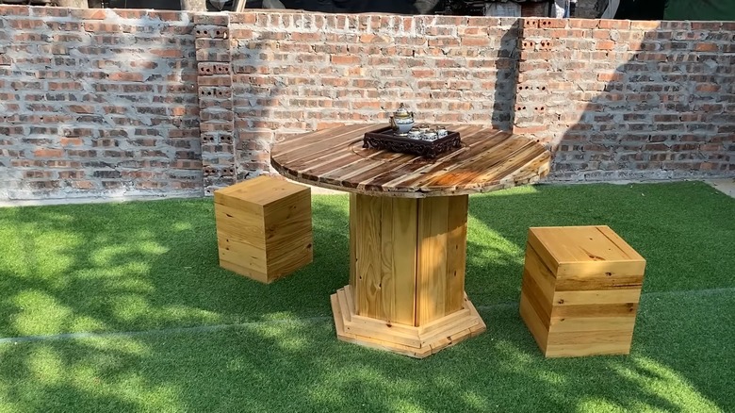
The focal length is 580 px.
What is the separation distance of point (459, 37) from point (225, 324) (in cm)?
295

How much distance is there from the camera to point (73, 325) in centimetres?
269

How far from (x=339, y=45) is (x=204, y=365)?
2.79 metres

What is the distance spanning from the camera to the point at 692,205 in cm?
438

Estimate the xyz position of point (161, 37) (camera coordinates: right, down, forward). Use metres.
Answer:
(-1.49, -1.23, 4.18)

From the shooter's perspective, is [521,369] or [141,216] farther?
[141,216]

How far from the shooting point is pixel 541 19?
446 centimetres

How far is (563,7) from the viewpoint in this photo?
750 centimetres

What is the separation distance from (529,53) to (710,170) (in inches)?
79.0

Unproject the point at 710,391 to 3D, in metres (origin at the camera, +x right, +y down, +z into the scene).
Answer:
(1.35, 0.73, 2.27)

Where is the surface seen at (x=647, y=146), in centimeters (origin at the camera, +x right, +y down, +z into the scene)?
(239, -51, 491)

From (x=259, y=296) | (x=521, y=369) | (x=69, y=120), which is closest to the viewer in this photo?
(x=521, y=369)

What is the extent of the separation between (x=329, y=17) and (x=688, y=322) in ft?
10.2

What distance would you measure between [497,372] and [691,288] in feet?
4.58

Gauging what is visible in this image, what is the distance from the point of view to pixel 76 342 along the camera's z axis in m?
2.55

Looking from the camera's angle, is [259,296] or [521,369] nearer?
[521,369]

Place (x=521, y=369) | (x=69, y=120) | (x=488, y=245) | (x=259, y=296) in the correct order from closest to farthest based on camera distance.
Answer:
(x=521, y=369)
(x=259, y=296)
(x=488, y=245)
(x=69, y=120)

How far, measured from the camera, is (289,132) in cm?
460

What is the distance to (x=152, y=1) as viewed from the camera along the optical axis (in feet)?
23.0

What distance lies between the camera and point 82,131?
4324mm

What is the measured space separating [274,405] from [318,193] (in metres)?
2.66

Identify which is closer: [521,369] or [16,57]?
[521,369]

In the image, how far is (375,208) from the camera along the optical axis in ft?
8.12
